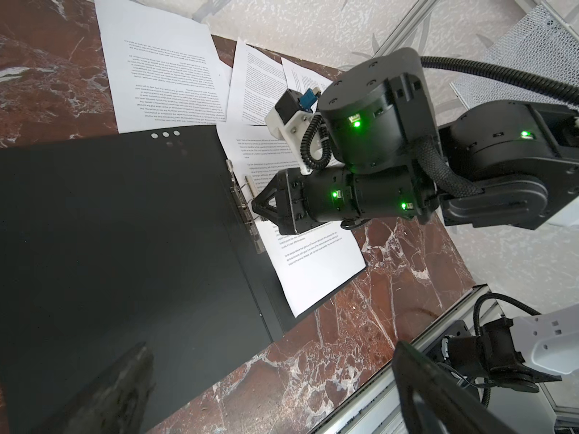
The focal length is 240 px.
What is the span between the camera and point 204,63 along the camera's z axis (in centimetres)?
48.4

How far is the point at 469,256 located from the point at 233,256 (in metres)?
0.712

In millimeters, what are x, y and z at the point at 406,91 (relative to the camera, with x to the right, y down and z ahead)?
(73, -74, 158)

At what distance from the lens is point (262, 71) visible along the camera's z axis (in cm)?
57.8

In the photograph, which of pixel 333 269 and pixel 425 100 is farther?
pixel 333 269

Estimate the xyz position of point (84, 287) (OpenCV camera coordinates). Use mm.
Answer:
(-222, 71, 248)

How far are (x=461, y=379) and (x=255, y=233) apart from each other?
467 millimetres

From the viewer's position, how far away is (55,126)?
0.293 metres

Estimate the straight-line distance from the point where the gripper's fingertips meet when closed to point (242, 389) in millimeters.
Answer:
252

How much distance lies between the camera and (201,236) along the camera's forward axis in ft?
1.109

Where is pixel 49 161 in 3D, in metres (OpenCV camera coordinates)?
(-0.293, -0.064, 0.275)

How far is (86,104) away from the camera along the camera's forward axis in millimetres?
325

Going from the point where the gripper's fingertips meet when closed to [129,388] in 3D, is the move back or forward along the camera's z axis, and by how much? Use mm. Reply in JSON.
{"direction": "back", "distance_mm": 17}

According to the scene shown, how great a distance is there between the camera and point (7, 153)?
0.256 metres

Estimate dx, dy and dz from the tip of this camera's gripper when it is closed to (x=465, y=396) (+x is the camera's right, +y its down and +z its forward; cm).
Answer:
(5.5, -0.5, -2.4)

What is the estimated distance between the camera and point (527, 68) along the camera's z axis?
1.974ft

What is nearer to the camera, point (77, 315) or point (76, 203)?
point (77, 315)

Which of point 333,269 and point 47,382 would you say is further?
point 333,269

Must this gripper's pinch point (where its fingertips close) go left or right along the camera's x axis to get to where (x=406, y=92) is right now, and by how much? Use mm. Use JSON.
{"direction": "right", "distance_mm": 81}

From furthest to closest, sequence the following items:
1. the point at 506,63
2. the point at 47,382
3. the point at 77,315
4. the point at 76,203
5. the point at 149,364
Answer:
the point at 506,63
the point at 76,203
the point at 77,315
the point at 47,382
the point at 149,364

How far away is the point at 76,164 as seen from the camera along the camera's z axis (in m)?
0.289

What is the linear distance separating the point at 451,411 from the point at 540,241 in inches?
31.01

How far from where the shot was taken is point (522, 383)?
1.306ft

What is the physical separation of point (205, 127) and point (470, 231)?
75.4cm

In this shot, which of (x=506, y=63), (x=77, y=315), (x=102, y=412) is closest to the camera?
(x=102, y=412)

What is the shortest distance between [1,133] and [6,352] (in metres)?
0.230

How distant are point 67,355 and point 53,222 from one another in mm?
134
